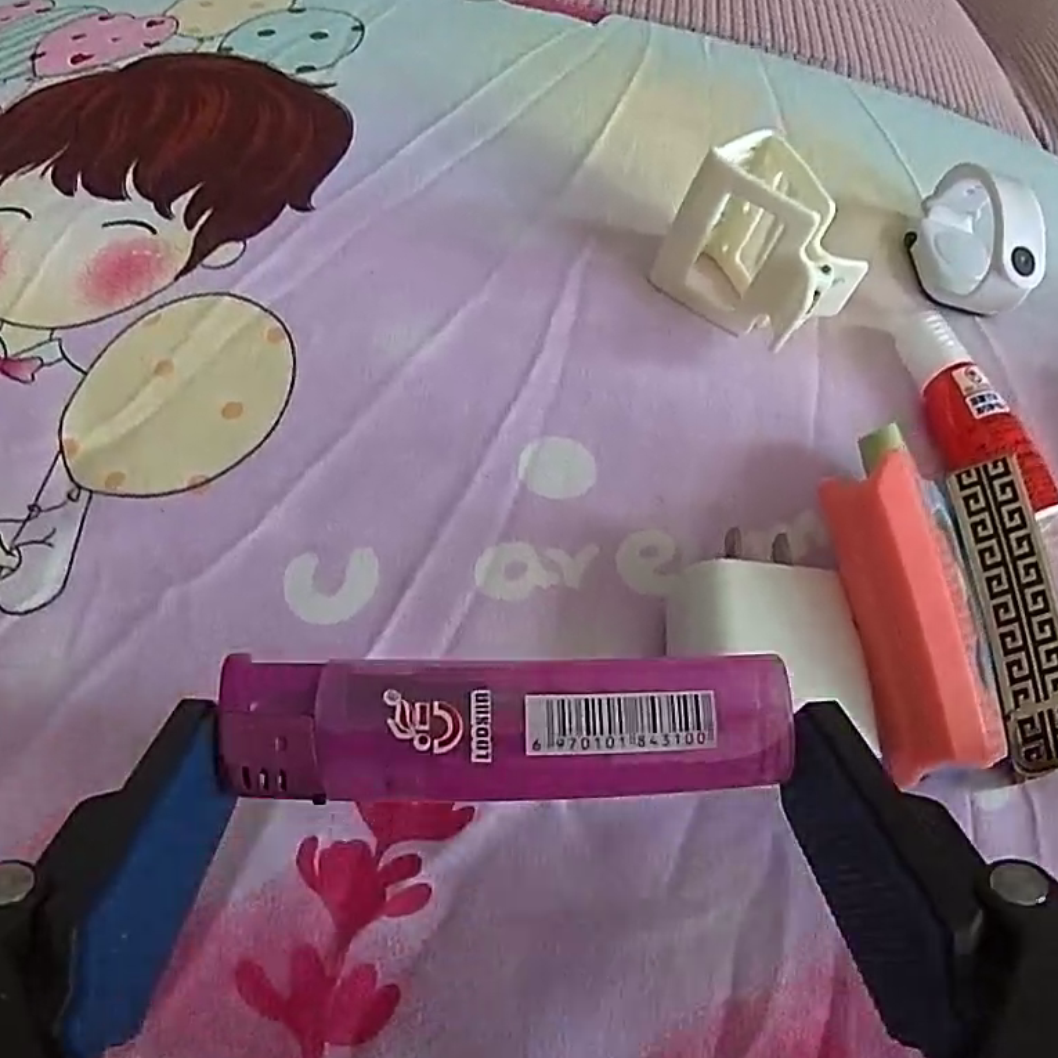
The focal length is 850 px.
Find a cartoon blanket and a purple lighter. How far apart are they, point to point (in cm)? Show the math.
Cartoon blanket: at (90, 439), depth ≈ 19.8 cm
Purple lighter: at (577, 719), depth ≈ 11.0 cm
Difference across the image ≈ 12.3 cm
Depth difference = 19.8 - 11.0 = 8.8 cm
Distance = sqrt(difference across the image^2 + depth difference^2) = sqrt(12.3^2 + 8.8^2) = 15.1 cm
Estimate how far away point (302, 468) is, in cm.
19.9
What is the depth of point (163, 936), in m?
0.084
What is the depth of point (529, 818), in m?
0.160
